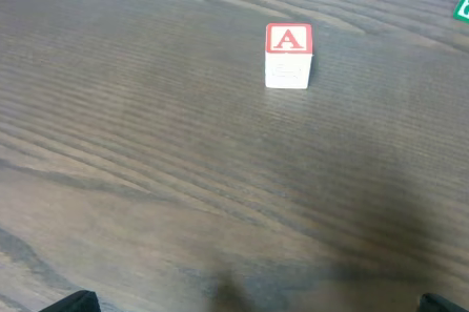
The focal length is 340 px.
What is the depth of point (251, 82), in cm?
24.5
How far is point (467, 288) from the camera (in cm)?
17.6
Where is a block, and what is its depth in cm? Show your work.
Location: (287, 36)
Endpoints: (288, 23), (288, 87)
Size in the image = 87 - 23 = 64 px
Real size: about 4.1 cm
Distance = focal length * real size / size in the image = 340 * 4.1 / 64 = 21.8 cm
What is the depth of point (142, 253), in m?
0.189
